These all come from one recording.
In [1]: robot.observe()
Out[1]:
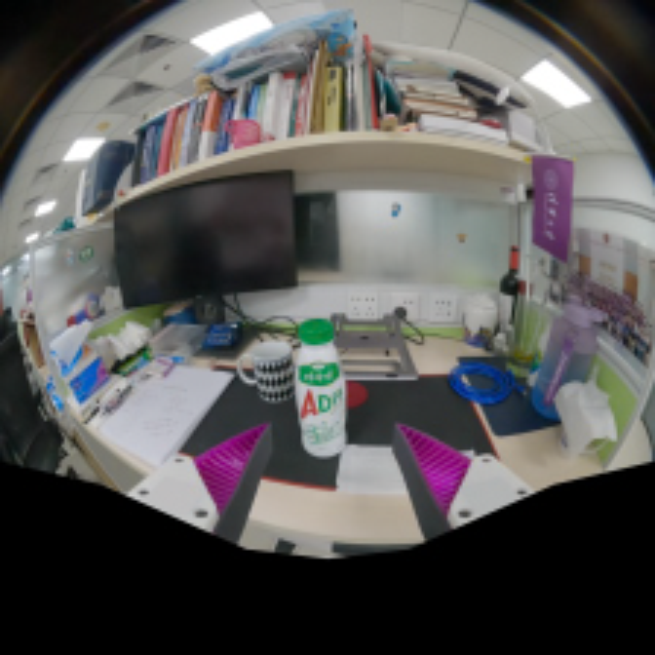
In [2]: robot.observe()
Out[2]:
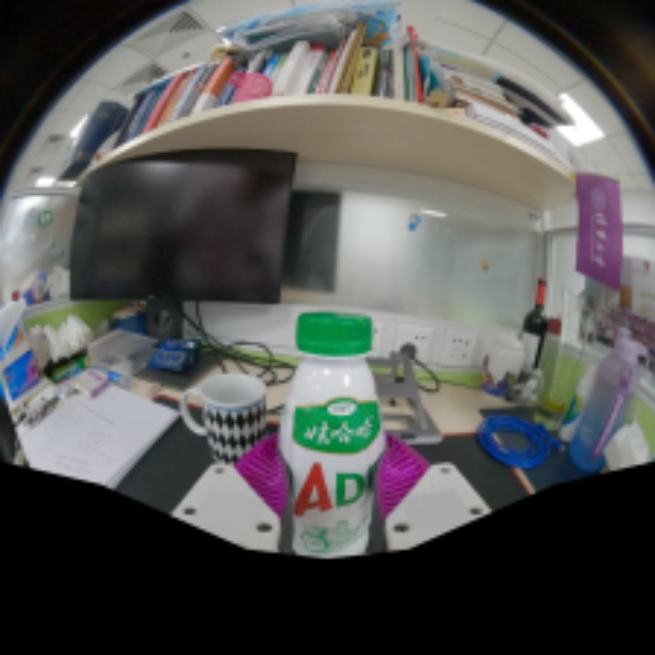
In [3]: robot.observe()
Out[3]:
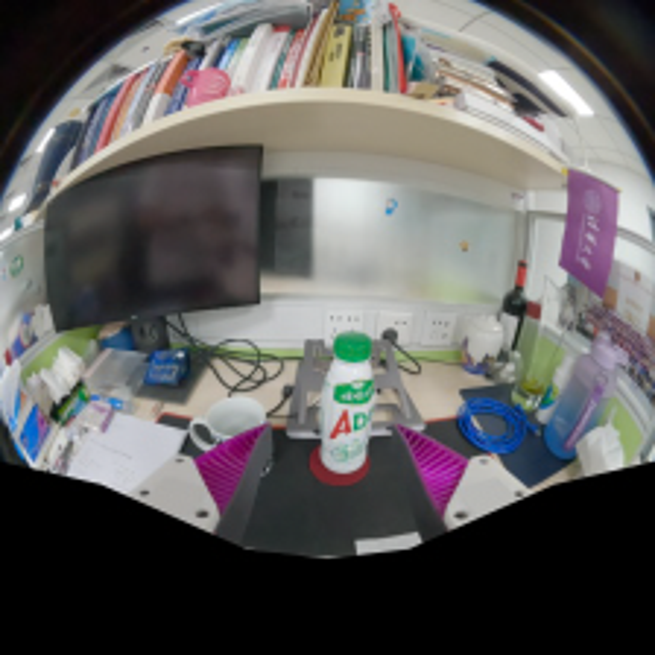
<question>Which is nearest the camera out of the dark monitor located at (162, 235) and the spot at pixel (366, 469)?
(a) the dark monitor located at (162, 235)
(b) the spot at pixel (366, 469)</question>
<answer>(b)</answer>
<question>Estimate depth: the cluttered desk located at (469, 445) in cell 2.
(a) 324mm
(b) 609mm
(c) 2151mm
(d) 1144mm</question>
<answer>(a)</answer>
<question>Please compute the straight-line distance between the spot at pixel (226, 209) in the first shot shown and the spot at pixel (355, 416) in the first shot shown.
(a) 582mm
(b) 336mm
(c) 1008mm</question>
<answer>(a)</answer>
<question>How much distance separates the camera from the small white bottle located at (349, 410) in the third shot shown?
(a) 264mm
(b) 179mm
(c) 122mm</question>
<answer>(a)</answer>
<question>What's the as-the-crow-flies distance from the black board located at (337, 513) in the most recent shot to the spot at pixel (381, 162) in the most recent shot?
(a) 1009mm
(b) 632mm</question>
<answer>(b)</answer>
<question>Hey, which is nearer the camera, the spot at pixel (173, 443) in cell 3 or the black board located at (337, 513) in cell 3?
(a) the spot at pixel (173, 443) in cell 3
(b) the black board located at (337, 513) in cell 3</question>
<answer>(b)</answer>
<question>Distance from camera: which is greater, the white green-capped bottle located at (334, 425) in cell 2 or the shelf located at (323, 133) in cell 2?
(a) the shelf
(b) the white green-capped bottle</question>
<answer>(a)</answer>
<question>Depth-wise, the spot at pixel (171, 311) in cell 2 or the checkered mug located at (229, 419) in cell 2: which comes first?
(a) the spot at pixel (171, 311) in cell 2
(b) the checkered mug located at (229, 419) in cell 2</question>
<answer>(b)</answer>
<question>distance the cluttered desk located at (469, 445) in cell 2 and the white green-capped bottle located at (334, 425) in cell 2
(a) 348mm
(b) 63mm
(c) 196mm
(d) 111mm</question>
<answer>(a)</answer>
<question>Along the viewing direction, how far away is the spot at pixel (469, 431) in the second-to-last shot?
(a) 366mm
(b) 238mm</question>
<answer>(a)</answer>
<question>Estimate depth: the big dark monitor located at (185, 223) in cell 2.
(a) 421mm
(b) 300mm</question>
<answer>(a)</answer>
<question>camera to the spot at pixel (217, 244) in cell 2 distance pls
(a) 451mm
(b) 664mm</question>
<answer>(a)</answer>
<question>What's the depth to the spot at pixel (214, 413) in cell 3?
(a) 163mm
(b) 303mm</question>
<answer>(b)</answer>
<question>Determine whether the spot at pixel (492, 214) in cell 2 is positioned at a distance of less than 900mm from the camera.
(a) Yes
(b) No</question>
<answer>(a)</answer>
